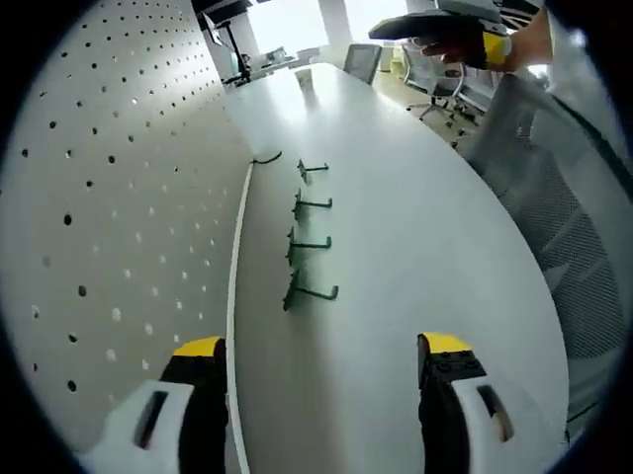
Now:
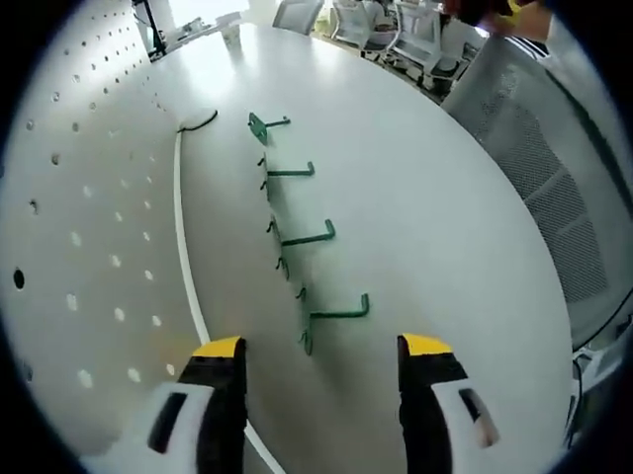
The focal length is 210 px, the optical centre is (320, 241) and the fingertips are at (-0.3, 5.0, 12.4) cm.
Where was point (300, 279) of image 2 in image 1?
[297, 267]
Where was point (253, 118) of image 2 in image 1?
[301, 163]
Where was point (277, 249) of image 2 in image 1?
[290, 248]
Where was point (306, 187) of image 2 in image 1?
[322, 214]
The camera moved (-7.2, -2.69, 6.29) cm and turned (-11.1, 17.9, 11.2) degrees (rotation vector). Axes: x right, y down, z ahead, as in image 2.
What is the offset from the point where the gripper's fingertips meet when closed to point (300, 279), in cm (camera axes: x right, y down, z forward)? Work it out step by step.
In image 1: (297, 267)
Lens distortion: small
Without the rotation = (297, 267) rotated by (11.1, -17.9, -11.2) degrees = (229, 238)
Disparity in x = 229 − 300 = -71 px
Pixels from centre = 229 − 320 = -91 px
Depth = (focal length × move right − pixels from centre × move ahead) ÷ disparity = (210 × (-7.2) − (-91) × 6.29) ÷ (-71) = (-1512 − (-572.39)) ÷ (-71) = -939.61 ÷ (-71) = 13.2 cm
Right of the camera = (x − centre x) × depth ÷ focal length = (300 − 320) × 13.2 ÷ 210 = -1.3 cm
Down from the camera = (y − centre y) × depth ÷ focal length = (279 − 241) × 13.2 ÷ 210 = 2.4 cm
Offset = (right, down, depth) − fingertips = (-1.3, 2.4, 13.2) − (-0.3, 5.0, 12.4) = (-1.0, -2.6, 0.8) cm
Would the fingertips close on that exact spot? no
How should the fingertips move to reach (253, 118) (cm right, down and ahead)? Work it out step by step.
In image 1: (301, 163)
Lens distortion: too large to triangulate
Depth ≈ 17.3 cm
Right of the camera ≈ -6.5 cm
Down from the camera ≈ -12.0 cm
Offset = (right, down, depth) − fingertips = (-6.5, -12.0, 17.3) − (-0.3, 5.0, 12.4) = (-6.2, -17.0, 4.9) cm
Would the fingertips close on that exact spot? no
